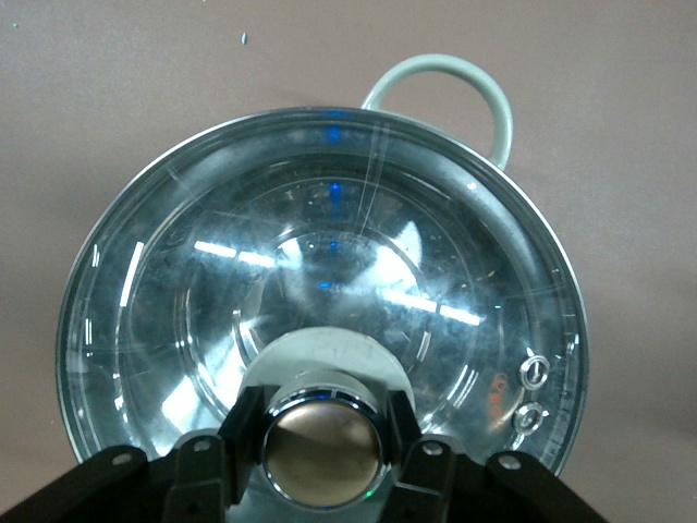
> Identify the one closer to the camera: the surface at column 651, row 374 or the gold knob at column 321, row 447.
gold knob at column 321, row 447
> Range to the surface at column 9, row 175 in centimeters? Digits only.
30.2
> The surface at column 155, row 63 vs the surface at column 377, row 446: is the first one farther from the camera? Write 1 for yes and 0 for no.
1
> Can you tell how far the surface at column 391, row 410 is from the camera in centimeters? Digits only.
14.3
